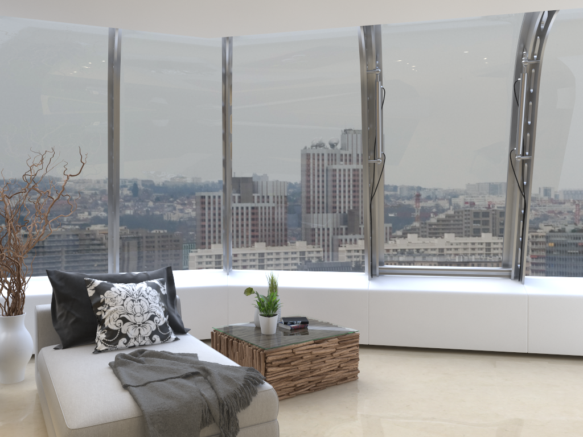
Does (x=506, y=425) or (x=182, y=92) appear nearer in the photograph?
(x=506, y=425)

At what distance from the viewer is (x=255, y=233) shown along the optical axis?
233 inches

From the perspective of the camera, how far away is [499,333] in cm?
499

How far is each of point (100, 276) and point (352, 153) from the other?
282cm

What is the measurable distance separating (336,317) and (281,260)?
102 cm

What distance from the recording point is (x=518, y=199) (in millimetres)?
4971

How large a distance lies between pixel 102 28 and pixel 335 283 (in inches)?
134

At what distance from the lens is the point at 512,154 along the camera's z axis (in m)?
5.04

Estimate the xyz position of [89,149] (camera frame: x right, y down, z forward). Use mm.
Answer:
(-2077, -712, 5196)

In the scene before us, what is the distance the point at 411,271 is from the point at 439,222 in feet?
2.01

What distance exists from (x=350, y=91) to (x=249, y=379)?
130 inches

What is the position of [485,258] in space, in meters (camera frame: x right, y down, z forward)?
(2.09, 0.43, 5.44)

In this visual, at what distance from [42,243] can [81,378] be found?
109 inches

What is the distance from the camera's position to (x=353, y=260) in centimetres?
576

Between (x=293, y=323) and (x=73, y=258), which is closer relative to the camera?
(x=293, y=323)

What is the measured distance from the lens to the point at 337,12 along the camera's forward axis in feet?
12.1

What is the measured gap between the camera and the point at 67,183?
523 cm

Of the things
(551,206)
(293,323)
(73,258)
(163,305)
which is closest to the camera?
(163,305)

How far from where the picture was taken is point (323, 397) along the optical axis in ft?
12.9

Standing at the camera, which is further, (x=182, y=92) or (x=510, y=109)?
(x=182, y=92)

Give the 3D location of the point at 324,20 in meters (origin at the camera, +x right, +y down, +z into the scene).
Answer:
(0.25, -1.51, 3.85)

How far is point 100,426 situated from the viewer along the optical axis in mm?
2470

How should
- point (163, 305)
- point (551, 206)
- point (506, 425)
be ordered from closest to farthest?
point (506, 425) < point (163, 305) < point (551, 206)
